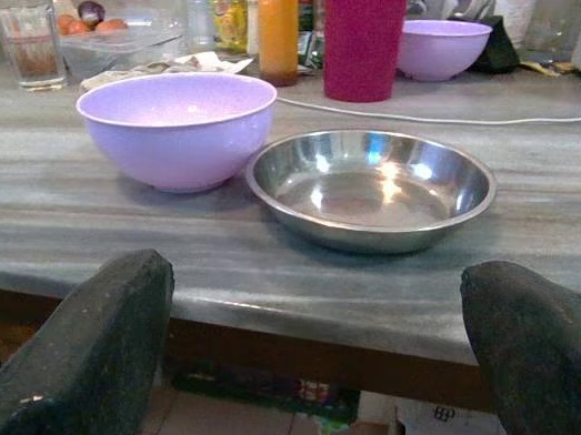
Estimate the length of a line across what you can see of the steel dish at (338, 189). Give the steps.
Actual span ≈ 14.3 cm
Edge pixels: (246, 183), (492, 199)
Span in pixels = √((492 − 246)² + (199 − 183)²) = 247 px
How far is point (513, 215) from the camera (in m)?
0.301
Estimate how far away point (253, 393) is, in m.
1.021
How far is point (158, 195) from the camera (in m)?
0.330
